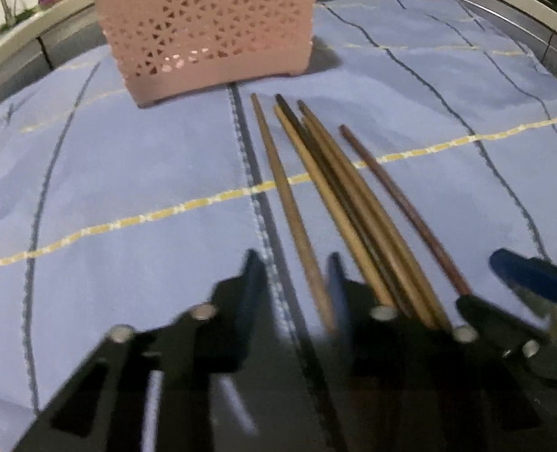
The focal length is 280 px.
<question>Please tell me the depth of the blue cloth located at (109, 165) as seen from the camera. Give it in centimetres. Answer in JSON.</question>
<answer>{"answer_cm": 16.3}</answer>
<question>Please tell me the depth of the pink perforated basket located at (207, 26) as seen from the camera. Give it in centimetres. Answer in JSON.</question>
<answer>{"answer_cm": 14.9}</answer>
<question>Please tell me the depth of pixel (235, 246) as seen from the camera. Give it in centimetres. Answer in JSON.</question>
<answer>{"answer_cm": 13.6}</answer>
